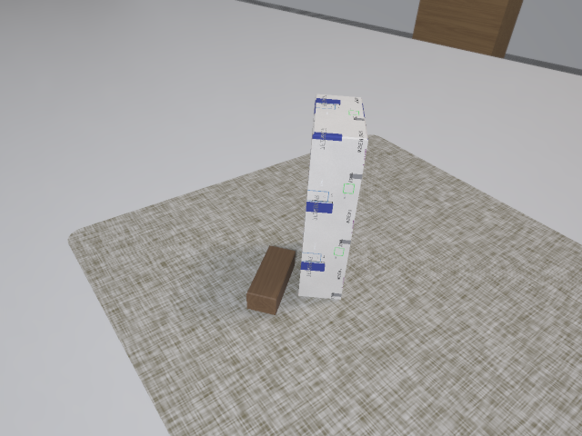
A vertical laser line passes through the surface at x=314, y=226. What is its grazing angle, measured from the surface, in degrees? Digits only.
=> 0
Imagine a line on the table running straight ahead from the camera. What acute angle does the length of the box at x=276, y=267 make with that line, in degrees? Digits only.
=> 13
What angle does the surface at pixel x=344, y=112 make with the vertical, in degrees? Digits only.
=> 90
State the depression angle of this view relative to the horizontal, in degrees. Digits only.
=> 37
